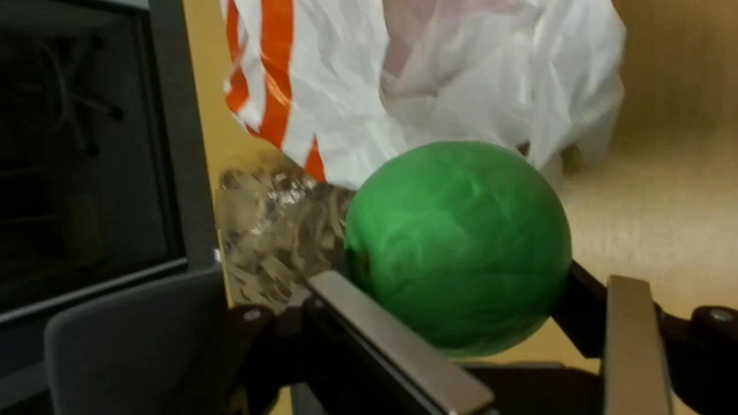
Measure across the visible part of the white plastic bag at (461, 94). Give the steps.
True span ≈ 27.1 cm
Endpoints: (227, 94), (622, 94)
Span in the image = 622 - 227 = 395 px
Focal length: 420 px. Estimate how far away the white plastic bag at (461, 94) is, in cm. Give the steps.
Depth = focal length × true span / span in the image = 420 × 27.1 / 395 = 28.8 cm
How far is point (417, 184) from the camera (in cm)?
13.0
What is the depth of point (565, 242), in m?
0.13
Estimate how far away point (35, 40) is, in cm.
221.6
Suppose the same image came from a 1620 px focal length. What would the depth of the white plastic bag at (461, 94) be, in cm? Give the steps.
Depth = focal length × true span / span in the image = 1620 × 27.1 / 395 = 111.1 cm
